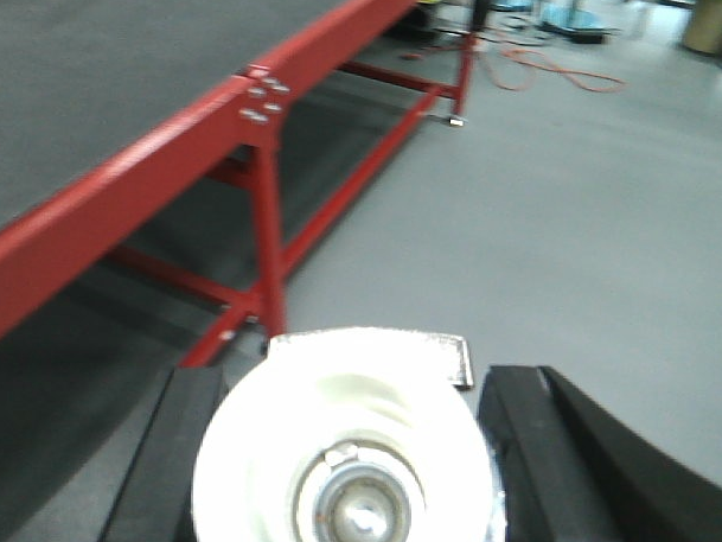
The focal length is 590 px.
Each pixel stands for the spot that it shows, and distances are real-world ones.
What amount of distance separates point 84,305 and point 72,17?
0.764 m

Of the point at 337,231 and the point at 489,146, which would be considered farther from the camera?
the point at 489,146

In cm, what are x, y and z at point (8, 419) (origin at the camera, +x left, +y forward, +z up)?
(79.5, 134.2, -33.5)

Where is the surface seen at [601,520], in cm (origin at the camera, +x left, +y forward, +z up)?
(-3.6, 9.0, -3.7)

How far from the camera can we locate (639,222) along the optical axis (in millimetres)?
1858

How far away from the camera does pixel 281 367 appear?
0.395 feet

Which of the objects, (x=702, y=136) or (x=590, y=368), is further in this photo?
(x=702, y=136)

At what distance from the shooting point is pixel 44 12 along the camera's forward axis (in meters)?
1.145

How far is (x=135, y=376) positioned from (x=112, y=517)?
4.727ft

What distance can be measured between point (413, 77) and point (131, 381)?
1.537 metres

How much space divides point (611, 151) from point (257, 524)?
2278mm

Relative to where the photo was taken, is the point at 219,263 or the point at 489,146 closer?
the point at 219,263

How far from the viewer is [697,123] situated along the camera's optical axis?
2.262 meters

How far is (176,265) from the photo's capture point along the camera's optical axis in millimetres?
1686

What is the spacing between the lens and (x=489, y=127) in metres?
2.221

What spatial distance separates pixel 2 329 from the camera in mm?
667

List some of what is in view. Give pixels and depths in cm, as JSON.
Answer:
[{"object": "conveyor", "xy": [95, 90], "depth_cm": 91.8}]

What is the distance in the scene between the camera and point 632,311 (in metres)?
1.601
